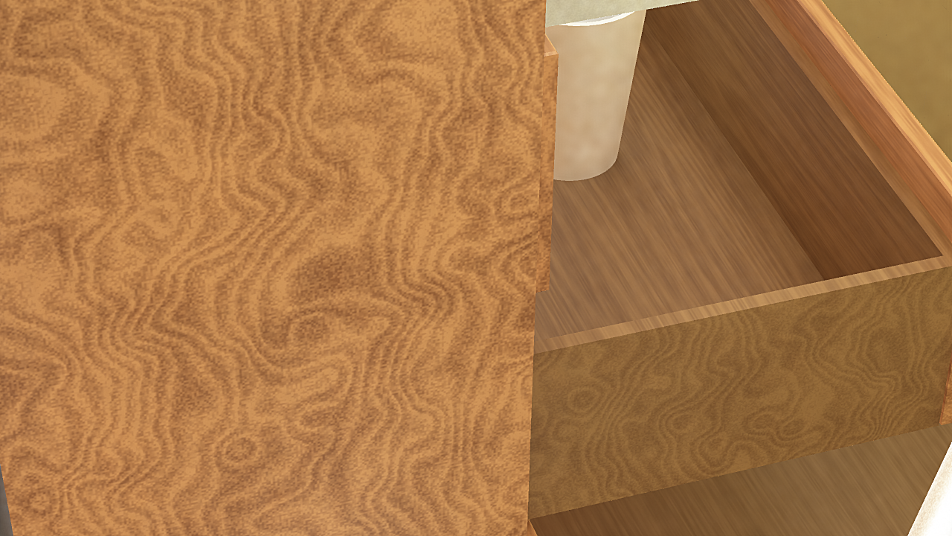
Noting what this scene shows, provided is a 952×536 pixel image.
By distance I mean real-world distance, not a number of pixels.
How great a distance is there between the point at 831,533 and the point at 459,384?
367mm

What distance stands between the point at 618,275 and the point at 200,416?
32.7 centimetres

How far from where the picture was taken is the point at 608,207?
1.351 meters

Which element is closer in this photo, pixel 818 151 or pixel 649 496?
pixel 818 151

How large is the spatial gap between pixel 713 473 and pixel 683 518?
7.57 inches

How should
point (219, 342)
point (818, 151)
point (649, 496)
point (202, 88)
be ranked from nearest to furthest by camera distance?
point (202, 88) < point (219, 342) < point (818, 151) < point (649, 496)

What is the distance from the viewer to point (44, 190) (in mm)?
949

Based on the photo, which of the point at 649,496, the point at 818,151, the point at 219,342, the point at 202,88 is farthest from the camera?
the point at 649,496

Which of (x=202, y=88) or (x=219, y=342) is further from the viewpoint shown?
(x=219, y=342)

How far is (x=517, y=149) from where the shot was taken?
1.012m

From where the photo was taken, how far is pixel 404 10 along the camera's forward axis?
95.3 centimetres

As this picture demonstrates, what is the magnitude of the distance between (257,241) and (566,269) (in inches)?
13.34

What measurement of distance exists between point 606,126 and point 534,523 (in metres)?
0.219

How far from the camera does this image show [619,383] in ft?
3.724

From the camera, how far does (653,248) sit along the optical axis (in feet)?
4.343

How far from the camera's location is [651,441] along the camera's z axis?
1165 mm

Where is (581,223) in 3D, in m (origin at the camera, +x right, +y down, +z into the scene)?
(0.056, -0.023, 1.339)

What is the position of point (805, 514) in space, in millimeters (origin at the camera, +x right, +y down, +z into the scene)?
(180, 135, 1384)

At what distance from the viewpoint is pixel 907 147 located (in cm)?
119.7

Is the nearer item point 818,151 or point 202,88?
point 202,88

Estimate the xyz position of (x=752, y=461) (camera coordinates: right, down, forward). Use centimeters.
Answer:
(13.1, 9.1, 119.6)

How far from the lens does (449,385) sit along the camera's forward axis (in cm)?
107.9

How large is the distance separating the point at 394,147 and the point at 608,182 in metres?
0.391
